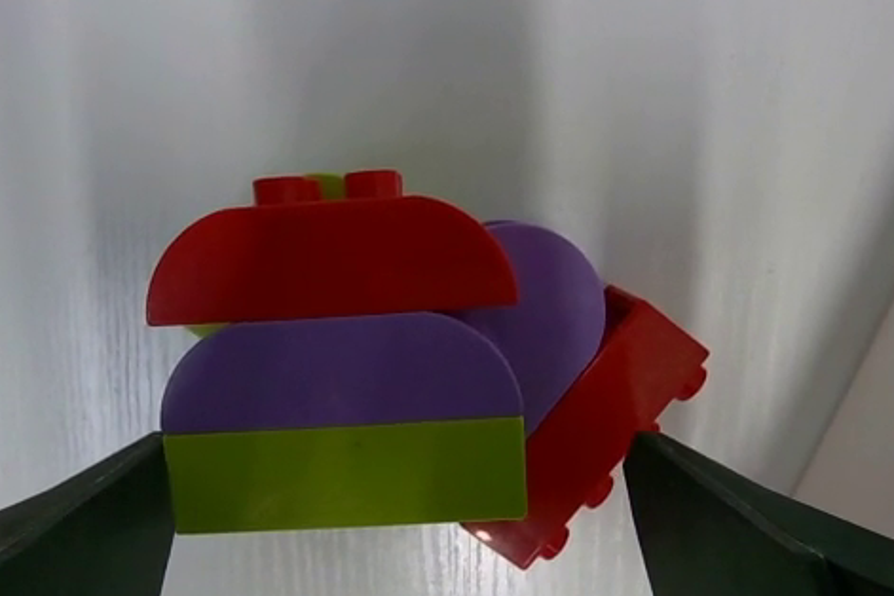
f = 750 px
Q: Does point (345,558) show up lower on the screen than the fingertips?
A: Yes.
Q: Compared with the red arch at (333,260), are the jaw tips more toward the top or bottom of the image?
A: The jaw tips are nearer the bottom of the image than the red arch at (333,260).
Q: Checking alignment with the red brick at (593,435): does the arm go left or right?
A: For the red brick at (593,435), it's right.
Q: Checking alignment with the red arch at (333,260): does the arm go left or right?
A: For the red arch at (333,260), it's left.
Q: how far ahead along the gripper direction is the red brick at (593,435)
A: Close to 9 millimeters.
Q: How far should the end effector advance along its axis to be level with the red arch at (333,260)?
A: About 11 millimeters.
